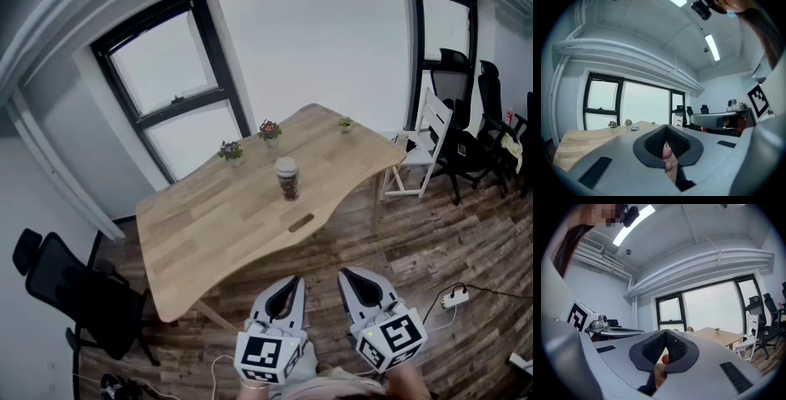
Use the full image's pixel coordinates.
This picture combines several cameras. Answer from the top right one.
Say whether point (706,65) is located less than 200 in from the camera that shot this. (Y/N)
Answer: Y
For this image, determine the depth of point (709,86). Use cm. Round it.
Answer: approx. 256 cm
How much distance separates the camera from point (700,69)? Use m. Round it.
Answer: approx. 2.97 m
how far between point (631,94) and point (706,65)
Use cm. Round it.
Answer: approx. 373 cm
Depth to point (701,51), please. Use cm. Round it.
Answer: approx. 172 cm
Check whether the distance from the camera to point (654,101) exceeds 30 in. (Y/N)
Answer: Y
